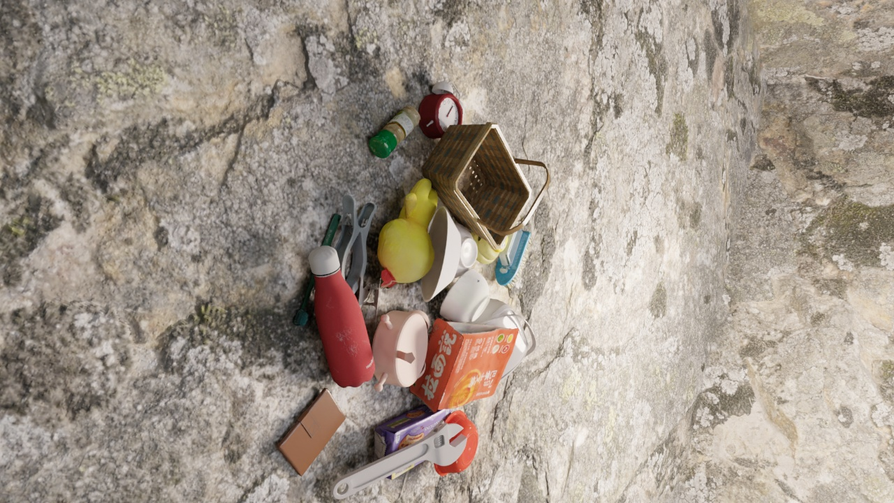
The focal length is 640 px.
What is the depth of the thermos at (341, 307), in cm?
100.8
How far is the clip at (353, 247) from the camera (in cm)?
103.6
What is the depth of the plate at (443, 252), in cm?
114.8
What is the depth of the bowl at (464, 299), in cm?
126.3
